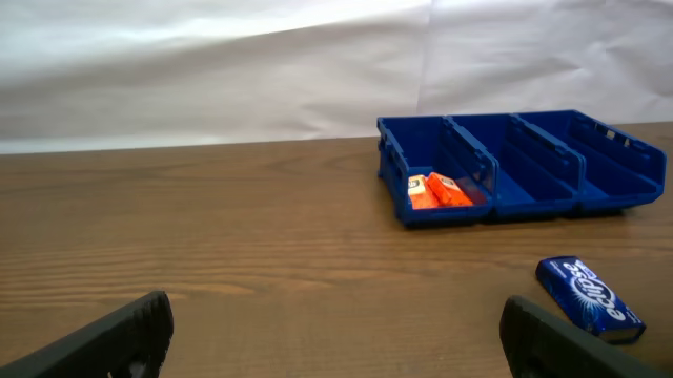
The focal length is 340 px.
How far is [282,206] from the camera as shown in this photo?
1.443 feet

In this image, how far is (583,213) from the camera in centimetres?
41.2

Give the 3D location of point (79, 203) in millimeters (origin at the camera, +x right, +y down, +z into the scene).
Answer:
(-332, 18, 450)

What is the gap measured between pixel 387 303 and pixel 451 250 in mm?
104

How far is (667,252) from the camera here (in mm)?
358

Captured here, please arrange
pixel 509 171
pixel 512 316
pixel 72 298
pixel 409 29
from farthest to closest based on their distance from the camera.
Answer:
pixel 409 29 → pixel 509 171 → pixel 72 298 → pixel 512 316

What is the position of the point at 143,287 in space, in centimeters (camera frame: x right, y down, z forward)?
(-17.7, 9.3, 32.4)

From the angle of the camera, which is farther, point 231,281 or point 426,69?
point 426,69

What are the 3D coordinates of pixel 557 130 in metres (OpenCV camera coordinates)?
(0.329, -0.086, 0.487)

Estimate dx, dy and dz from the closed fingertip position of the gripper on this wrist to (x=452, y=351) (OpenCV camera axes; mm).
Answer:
(96, 91, 168)

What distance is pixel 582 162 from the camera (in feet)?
1.194

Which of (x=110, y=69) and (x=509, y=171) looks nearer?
(x=509, y=171)

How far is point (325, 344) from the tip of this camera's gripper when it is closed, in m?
0.196

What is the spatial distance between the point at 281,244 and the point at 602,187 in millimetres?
410

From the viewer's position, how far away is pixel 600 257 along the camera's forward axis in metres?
0.351

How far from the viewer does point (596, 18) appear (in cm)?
52.8

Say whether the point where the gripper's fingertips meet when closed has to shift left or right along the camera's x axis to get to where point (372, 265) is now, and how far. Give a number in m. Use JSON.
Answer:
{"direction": "right", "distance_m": 0.044}

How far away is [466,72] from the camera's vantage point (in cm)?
55.8

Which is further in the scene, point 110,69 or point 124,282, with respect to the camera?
point 110,69

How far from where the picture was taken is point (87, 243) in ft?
1.245

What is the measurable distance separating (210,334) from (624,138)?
49.7cm

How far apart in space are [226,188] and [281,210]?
0.329 feet

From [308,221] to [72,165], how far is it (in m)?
0.418

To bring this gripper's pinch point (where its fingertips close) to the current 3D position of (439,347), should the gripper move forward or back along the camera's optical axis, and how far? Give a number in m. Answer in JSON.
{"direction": "forward", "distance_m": 0.172}

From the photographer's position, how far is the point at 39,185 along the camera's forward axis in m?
0.488

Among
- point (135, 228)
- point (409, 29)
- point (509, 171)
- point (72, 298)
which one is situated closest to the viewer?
point (72, 298)

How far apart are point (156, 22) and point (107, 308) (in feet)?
1.328
